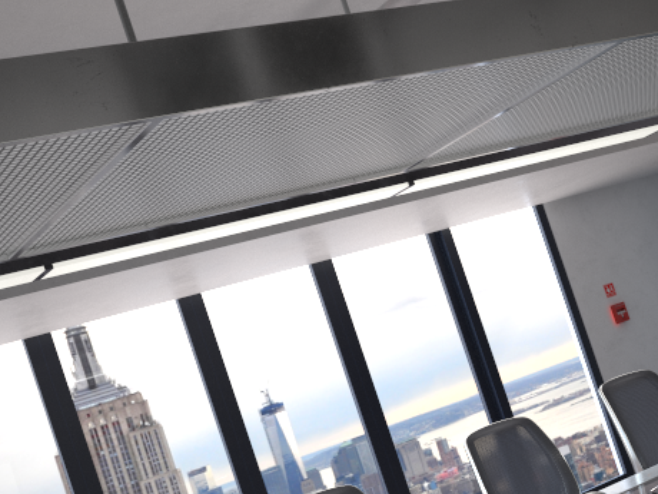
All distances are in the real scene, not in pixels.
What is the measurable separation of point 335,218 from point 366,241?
163cm

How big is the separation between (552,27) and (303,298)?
19.7 ft

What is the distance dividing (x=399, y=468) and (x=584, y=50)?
238 inches

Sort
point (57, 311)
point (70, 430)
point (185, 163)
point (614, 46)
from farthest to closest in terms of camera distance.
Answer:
point (70, 430), point (57, 311), point (614, 46), point (185, 163)

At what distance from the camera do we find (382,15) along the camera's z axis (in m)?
3.53

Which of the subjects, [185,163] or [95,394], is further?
[95,394]

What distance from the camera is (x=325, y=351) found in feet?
31.6

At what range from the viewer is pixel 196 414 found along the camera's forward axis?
29.5 feet

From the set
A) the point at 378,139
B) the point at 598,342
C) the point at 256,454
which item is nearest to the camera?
the point at 378,139

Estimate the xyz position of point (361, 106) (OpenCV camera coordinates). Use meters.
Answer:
(0.10, -0.41, 3.81)

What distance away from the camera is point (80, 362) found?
28.5 feet

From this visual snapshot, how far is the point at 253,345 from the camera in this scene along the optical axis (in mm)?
9354

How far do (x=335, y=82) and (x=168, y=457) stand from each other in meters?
5.85

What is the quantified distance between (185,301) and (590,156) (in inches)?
120

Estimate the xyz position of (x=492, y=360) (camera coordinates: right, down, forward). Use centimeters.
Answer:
(134, 92, 1027)

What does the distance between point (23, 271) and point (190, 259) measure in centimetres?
186

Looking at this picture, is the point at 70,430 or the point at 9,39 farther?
the point at 70,430

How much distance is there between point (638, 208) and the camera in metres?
11.5

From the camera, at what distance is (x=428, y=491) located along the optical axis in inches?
383

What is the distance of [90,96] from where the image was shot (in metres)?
3.05

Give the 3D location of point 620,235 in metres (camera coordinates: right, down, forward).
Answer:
(2.61, -0.10, 11.29)

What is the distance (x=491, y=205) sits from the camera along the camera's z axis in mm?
9627

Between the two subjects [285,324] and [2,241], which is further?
[285,324]
